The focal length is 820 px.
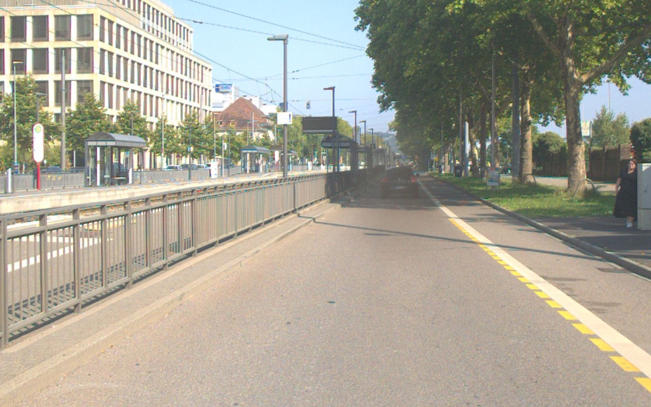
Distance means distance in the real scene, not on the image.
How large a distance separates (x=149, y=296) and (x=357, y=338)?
254cm

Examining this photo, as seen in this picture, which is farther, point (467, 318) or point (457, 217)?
point (457, 217)

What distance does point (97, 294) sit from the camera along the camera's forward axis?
26.3 ft

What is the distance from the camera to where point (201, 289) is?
9.53 metres

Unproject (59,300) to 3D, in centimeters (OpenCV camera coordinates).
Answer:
(-230, 80, 709)

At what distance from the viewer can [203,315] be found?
830cm

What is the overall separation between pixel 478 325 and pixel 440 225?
13974 millimetres

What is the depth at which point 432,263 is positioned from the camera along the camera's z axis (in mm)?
13407

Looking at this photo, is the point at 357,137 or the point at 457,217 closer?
the point at 457,217

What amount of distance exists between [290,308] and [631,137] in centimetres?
5029

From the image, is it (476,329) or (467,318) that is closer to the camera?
(476,329)

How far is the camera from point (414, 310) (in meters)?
9.04

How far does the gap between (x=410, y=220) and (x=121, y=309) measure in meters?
16.7

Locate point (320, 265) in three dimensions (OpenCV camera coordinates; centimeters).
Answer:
(-7, 91, 1278)

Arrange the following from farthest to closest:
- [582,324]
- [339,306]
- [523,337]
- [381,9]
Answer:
[381,9] > [339,306] > [582,324] > [523,337]

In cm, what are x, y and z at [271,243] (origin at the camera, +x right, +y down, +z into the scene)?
(-96, 69, 1477)

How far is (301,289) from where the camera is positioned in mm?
10278

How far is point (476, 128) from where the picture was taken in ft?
247

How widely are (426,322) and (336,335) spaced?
115cm

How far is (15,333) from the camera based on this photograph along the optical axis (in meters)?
6.35

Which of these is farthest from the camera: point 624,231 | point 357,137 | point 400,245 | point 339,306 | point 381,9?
point 357,137

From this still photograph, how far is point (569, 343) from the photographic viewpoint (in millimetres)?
7431

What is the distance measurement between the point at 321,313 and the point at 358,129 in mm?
48804
